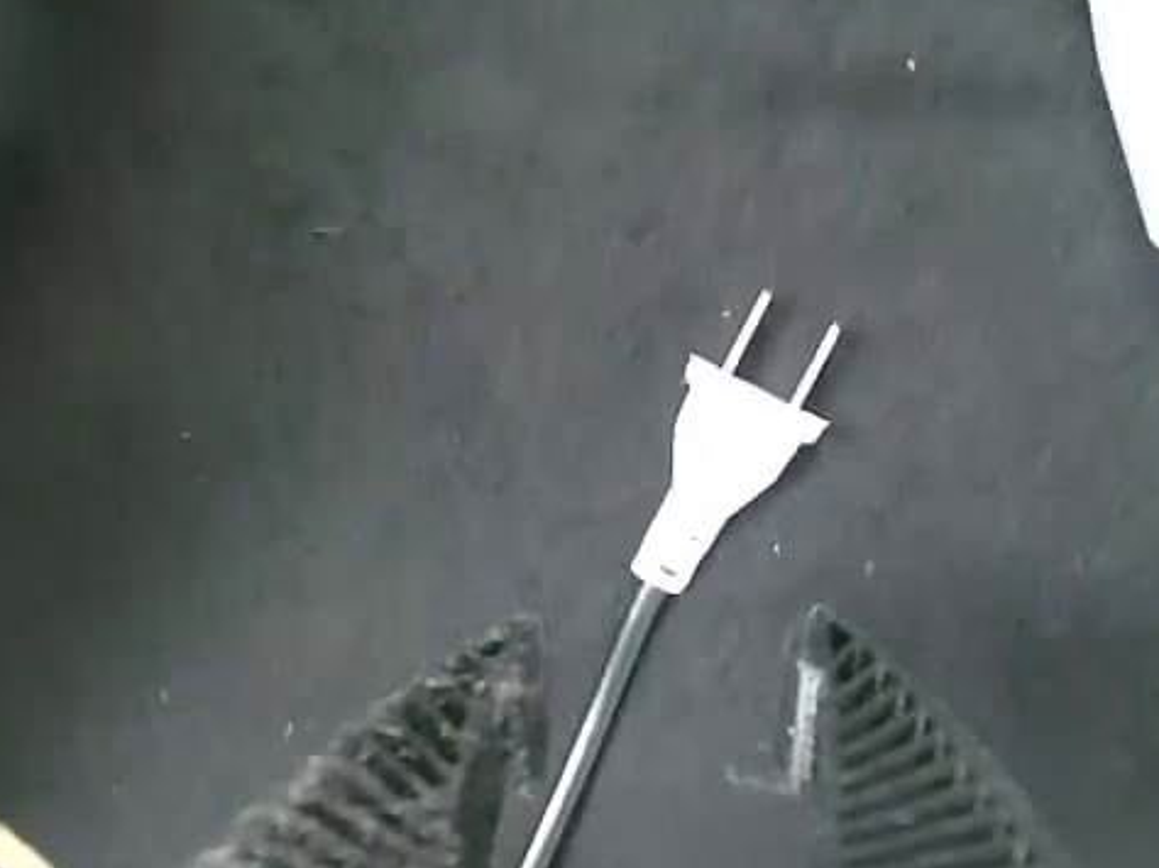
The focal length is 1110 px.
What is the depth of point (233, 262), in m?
0.18
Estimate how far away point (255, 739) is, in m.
0.20
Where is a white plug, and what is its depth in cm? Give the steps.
Pixel: (742, 436)
Endpoints: (683, 403), (772, 482)
Span in pixels = sqrt((772 - 683)**2 + (482 - 403)**2) = 119 px
Physical span ~ 2.1 cm
Distance from the camera = focal length * physical span / span in pixels = 1110 * 2.1 / 119 = 19.6 cm
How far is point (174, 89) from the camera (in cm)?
18.0
